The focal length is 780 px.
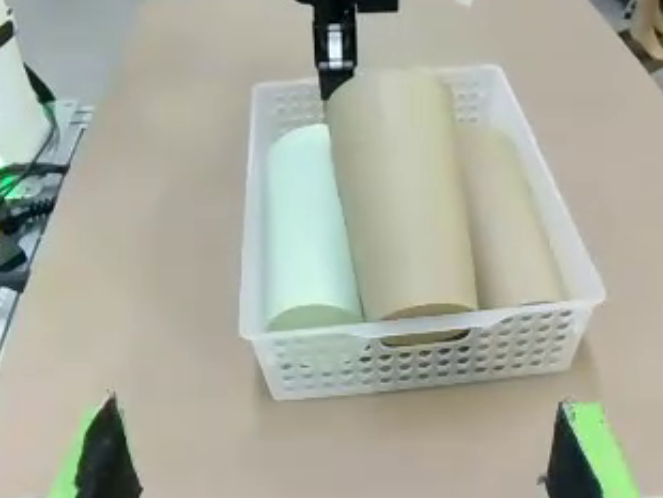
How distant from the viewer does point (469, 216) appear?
49.9cm

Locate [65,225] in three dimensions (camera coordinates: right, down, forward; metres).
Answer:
(-0.227, -0.018, 0.635)

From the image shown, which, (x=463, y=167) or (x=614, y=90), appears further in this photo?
(x=614, y=90)

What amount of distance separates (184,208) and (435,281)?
0.285 m

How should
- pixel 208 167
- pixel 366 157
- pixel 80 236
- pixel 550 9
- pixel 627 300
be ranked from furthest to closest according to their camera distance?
pixel 550 9
pixel 208 167
pixel 80 236
pixel 627 300
pixel 366 157

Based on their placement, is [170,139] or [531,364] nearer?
[531,364]

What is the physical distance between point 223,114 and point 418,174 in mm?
348

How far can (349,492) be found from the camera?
17.02 inches

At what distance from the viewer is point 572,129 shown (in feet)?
2.254

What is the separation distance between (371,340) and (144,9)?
0.695 metres

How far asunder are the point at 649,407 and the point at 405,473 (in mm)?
159

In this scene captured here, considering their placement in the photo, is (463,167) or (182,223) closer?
(463,167)

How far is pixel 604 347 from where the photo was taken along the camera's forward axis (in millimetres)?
493

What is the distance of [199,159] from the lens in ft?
2.278

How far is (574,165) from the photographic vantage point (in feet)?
2.111

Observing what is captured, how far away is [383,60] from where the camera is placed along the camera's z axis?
808 millimetres

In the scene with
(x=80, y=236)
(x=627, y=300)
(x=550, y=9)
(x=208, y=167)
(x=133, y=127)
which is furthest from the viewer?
(x=550, y=9)

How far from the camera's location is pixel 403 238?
0.439 metres

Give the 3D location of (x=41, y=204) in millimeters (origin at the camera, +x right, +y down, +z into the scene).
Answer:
(-342, -49, 872)

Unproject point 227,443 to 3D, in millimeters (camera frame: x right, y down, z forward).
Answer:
(-63, 120, 463)

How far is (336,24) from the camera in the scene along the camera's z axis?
21.51 inches

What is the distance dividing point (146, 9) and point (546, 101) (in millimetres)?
542

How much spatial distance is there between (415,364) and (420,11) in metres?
0.564
